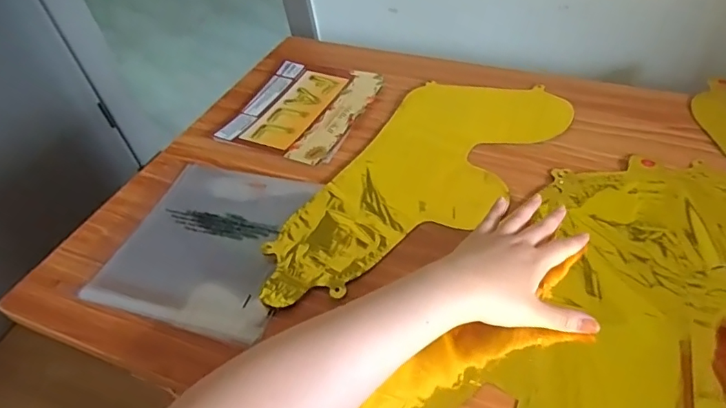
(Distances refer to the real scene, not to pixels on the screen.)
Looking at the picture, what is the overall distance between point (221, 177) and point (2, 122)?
41.10 inches

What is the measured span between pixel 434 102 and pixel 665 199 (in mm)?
300

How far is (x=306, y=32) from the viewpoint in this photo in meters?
1.02

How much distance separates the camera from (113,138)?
70.14 inches

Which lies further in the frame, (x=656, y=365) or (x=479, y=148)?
(x=479, y=148)

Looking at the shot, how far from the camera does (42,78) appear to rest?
1406 mm

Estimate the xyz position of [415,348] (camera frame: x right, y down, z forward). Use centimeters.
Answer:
(4.3, 11.4, 39.7)

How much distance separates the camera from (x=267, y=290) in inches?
19.53

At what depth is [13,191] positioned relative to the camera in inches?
58.03

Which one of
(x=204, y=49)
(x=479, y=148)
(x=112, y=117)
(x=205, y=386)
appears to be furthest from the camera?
(x=204, y=49)

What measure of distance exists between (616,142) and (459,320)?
0.33 m

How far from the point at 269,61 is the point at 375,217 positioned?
1.194 ft

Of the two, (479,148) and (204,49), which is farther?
(204,49)

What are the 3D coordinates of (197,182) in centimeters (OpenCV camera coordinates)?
(-19.6, -2.7, 62.1)

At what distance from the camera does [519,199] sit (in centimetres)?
54.0

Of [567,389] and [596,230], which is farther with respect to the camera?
[596,230]

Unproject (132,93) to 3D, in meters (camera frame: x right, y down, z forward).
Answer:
(-0.804, -0.395, 1.841)

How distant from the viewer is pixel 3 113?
1.34 meters

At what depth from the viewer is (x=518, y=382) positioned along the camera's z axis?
40.4 centimetres

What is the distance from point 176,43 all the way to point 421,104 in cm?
155.0

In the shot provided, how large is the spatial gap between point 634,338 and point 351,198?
317 mm

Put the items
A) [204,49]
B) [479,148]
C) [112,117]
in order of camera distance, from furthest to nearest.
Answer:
1. [204,49]
2. [112,117]
3. [479,148]

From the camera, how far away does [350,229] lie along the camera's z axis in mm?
551
